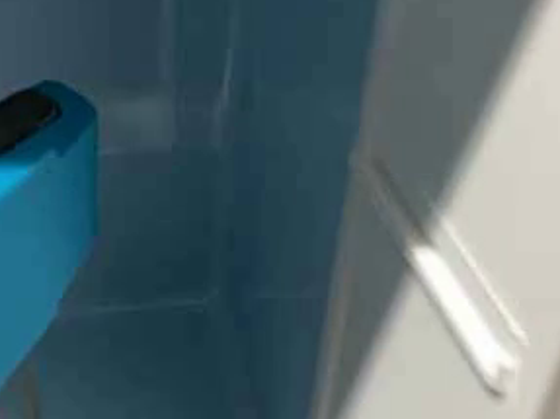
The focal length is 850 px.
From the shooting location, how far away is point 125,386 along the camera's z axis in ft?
1.006

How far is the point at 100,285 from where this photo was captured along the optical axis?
1.092ft

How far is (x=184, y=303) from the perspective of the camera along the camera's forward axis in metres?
0.341

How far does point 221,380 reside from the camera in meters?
0.312

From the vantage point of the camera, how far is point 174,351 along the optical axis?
321mm
